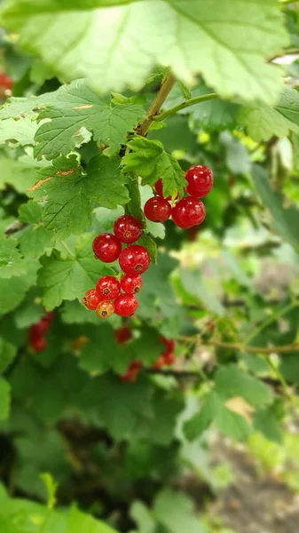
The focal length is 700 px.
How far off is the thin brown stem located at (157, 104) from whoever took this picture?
About 21 centimetres
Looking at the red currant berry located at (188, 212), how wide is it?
About 1 centimetre
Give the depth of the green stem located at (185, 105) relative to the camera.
About 21 centimetres
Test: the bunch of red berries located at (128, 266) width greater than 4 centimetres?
No
